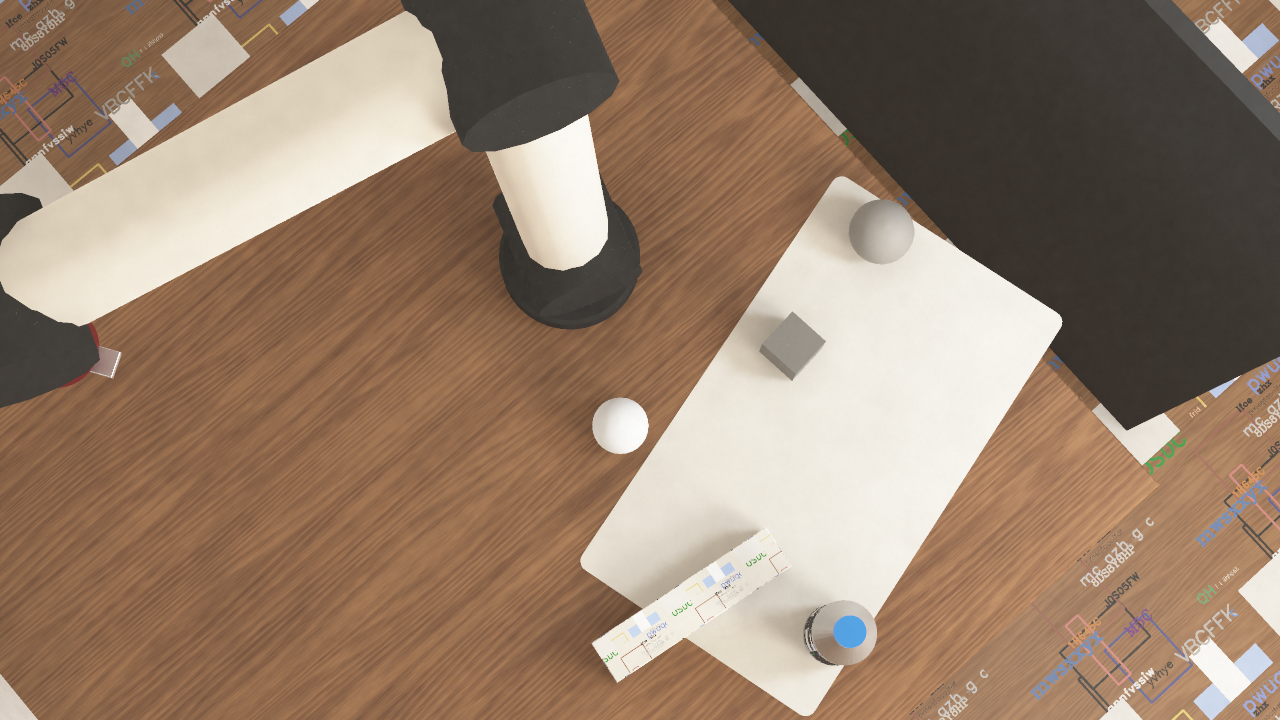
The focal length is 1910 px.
[request] If I'm looking through this camera, how far away is the ball at (881, 231) in meters?
[reply] 1.92 m
[request] How far away does the box at (691, 604) sit from the point where this was shot in meters?
[reply] 1.89 m
[request] Tell me which of the bottle at (840, 633) and point (327, 162) is more distant from the lens.
[reply] the bottle at (840, 633)
[request] Which of point (521, 213) and point (766, 344) is at the greater distance from the camera?
[reply] point (766, 344)
